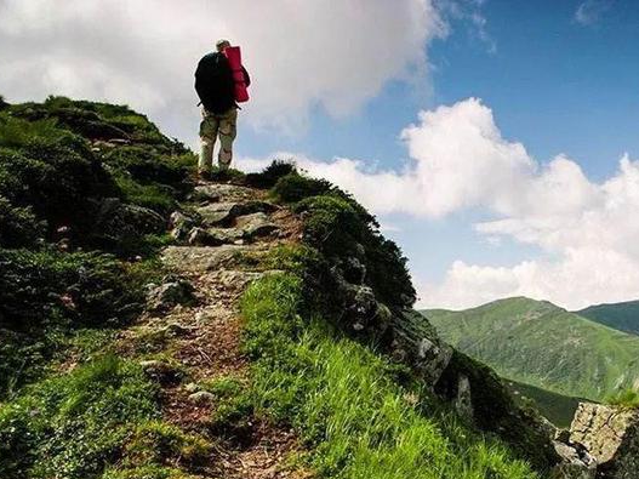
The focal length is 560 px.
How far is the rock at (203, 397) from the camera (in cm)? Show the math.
Edges: (188, 398), (214, 395)
Physical span ≈ 39.4 cm
Span in pixels = √((214 - 188)² + (398 - 395)²) = 26 px
Distance from the camera = focal length · physical span / span in pixels = 560 · 39.4 / 26 = 848.6 cm
